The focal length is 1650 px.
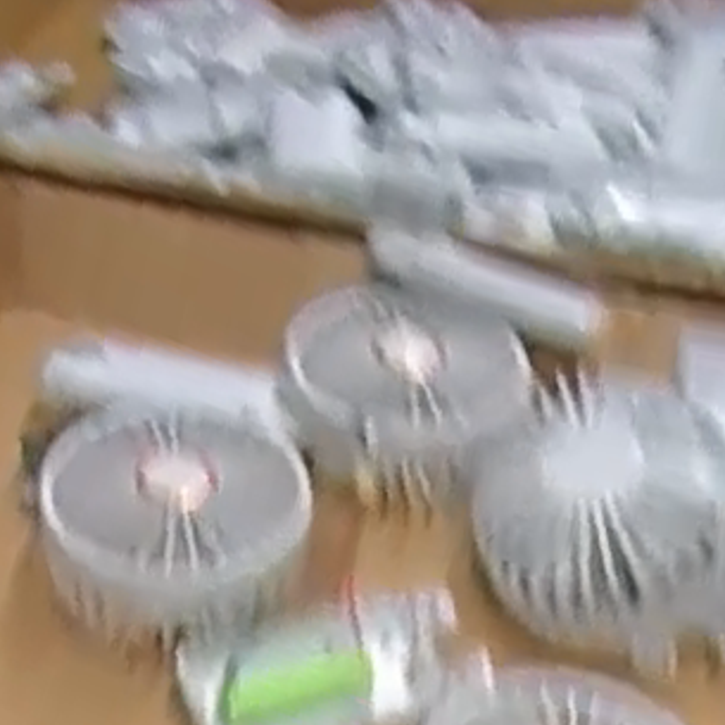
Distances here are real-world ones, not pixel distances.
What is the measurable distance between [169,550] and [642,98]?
0.403 meters

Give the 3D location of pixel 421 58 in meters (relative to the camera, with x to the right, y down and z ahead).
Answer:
(0.029, -0.149, 0.811)

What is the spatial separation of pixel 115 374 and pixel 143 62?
0.296 meters

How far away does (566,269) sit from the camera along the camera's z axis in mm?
675

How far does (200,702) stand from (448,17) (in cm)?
44.3

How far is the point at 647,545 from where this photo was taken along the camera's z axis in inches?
20.59

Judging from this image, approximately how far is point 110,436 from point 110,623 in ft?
0.227

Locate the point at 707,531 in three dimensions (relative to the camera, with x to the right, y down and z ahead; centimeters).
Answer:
(10.6, 5.2, 51.7)

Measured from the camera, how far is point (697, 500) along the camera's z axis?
1.695 ft

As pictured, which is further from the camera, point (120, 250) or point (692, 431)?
point (120, 250)

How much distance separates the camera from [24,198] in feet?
2.222

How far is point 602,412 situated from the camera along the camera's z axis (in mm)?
558

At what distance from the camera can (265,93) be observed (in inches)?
30.85

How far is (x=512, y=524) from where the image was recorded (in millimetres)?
550

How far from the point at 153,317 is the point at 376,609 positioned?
179 millimetres

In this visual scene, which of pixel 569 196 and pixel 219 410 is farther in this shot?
pixel 569 196

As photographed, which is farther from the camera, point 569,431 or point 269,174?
point 269,174

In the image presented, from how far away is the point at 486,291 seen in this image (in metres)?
0.643

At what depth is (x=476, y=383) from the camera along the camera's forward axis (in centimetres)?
62.7

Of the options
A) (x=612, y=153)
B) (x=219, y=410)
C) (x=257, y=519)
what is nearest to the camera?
(x=257, y=519)

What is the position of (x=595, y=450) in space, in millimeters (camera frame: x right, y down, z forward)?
(75, 29, 540)

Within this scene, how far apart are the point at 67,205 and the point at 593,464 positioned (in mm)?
267

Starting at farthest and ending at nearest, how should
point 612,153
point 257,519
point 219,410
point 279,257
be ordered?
point 612,153 > point 279,257 > point 219,410 > point 257,519
